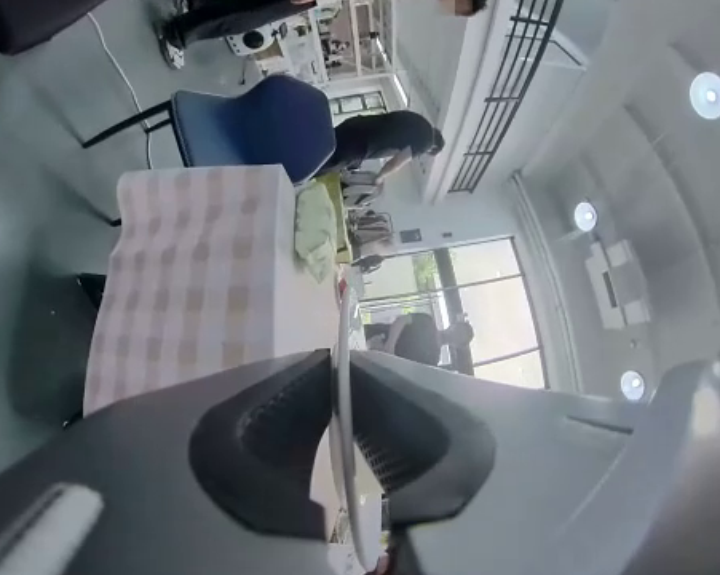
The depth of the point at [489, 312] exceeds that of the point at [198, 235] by 435.6 cm.
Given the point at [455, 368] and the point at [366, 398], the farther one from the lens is the point at [455, 368].
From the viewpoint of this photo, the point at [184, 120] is 44.0 cm away.
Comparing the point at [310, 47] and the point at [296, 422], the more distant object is the point at [310, 47].
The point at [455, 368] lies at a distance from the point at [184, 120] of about 469.5 cm.
